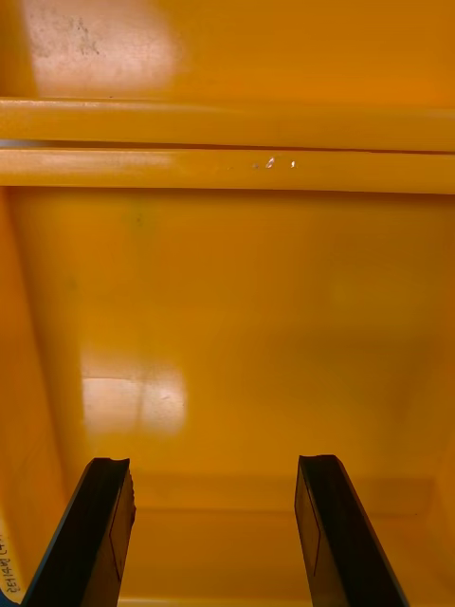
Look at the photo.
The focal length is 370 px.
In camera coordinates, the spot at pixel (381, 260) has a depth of 0.226 m.
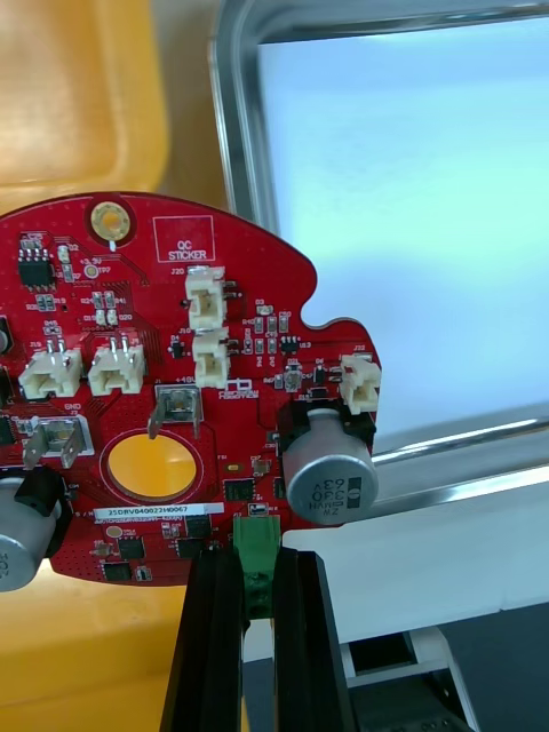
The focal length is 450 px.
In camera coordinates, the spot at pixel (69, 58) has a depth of 0.188 m.
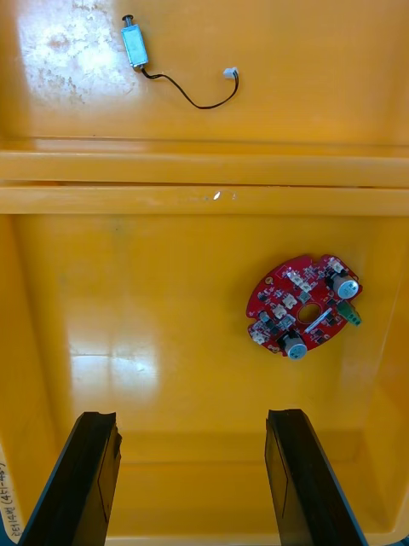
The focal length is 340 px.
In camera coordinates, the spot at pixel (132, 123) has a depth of 0.222 m.
